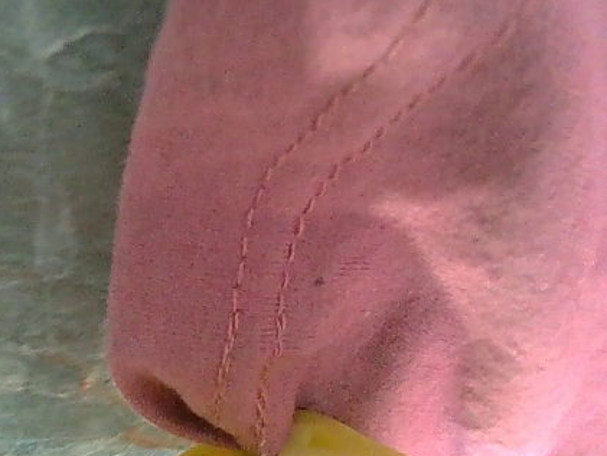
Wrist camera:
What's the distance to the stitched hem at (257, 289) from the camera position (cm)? The stitched hem at (257, 289) sits about 6.6 cm away.
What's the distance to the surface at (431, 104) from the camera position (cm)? The surface at (431, 104) sits about 5.7 cm away.
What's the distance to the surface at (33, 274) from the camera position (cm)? The surface at (33, 274) sits about 6.4 cm away.
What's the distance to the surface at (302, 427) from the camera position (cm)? The surface at (302, 427) sits about 7.7 cm away.
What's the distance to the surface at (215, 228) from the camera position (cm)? The surface at (215, 228) sits about 6.1 cm away.
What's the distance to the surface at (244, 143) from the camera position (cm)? The surface at (244, 143) sits about 5.6 cm away.
